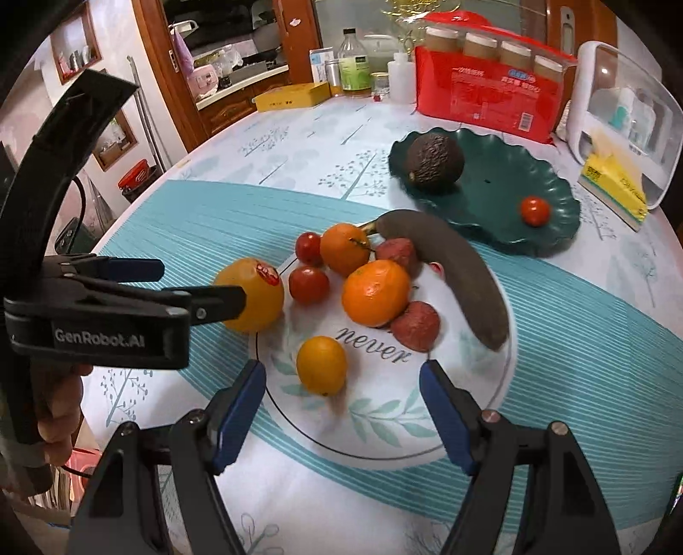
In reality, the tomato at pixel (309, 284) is 3.0cm wide.
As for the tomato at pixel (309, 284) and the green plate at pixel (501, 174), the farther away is the green plate.
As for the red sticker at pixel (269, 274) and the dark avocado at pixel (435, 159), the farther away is the dark avocado.
